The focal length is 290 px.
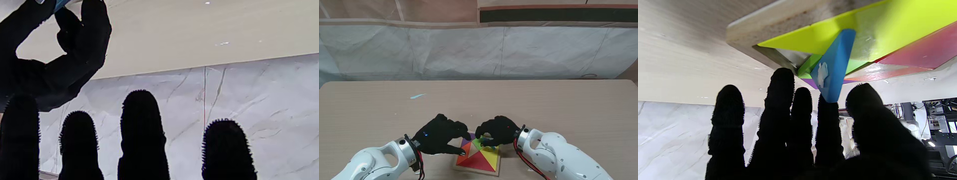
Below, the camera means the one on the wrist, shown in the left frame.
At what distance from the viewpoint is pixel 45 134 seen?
2.921 ft

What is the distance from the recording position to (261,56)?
0.482 meters

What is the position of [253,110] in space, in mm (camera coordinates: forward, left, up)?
(569, -158, -35)

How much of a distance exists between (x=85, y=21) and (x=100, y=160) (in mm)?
583

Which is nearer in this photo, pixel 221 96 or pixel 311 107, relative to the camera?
pixel 311 107

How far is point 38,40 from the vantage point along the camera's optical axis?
44.8cm

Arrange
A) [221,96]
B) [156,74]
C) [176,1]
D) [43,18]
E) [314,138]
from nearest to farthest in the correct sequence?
1. [43,18]
2. [176,1]
3. [314,138]
4. [221,96]
5. [156,74]

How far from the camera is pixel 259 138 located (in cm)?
56.0

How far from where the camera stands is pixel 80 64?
22.6cm

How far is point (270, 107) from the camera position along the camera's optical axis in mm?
556

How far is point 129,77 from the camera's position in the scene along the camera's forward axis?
735mm

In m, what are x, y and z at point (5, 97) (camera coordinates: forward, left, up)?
(0.225, 0.131, -0.007)

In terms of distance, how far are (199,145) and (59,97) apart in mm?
419

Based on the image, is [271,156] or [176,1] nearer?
[176,1]

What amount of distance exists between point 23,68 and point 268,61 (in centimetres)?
45.4

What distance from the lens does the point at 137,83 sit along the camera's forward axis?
0.718 meters

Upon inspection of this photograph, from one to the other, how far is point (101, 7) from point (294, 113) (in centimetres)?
41.5

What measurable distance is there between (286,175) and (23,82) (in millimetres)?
455

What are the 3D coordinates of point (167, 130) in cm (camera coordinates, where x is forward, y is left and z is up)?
(65.9, -1.2, -8.8)

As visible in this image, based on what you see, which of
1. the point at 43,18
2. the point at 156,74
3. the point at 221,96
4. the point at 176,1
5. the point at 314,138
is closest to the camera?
the point at 43,18

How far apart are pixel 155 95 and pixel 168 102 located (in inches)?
1.51

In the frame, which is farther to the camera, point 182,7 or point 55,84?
point 182,7

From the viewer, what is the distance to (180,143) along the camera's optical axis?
0.637m
